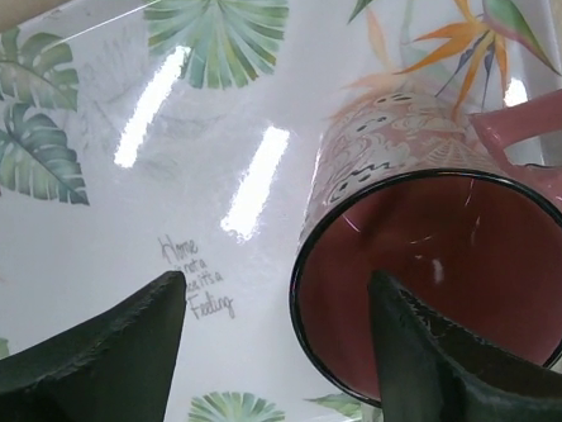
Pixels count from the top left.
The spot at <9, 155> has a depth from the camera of 282 millimeters.
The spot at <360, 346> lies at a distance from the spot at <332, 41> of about 140 millimeters.
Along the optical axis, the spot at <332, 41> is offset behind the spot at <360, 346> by 55 millimeters.
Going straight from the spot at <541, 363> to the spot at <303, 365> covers 185 millimeters.
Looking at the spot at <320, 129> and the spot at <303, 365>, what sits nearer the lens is the spot at <320, 129>.
